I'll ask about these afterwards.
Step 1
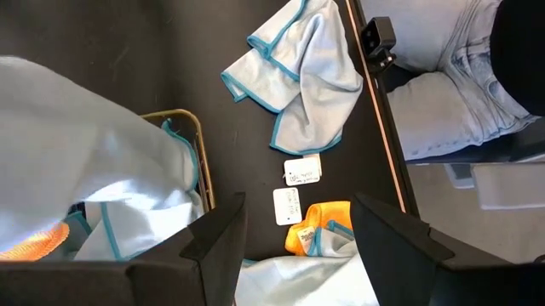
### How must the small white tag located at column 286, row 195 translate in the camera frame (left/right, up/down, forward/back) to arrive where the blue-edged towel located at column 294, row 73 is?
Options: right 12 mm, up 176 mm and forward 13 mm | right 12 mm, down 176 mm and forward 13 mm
right 12 mm, up 176 mm and forward 13 mm

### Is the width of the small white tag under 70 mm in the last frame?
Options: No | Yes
Yes

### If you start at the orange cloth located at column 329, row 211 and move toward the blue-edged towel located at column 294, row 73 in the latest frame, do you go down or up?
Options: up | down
up

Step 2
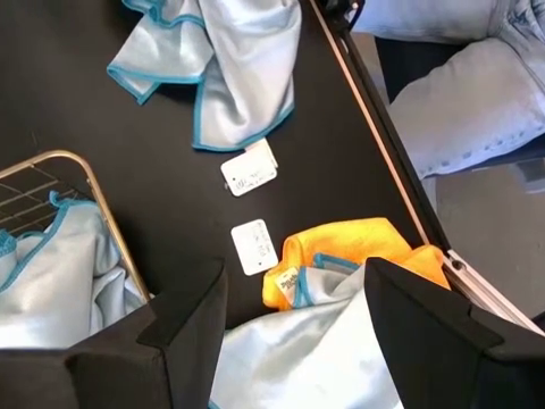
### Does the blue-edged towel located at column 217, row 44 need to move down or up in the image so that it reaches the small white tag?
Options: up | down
down

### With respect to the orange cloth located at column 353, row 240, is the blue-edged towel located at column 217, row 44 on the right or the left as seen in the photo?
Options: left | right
left

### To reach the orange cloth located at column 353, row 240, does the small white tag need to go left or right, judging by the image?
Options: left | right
right

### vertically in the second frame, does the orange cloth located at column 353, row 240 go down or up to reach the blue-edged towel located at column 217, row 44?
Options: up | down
up

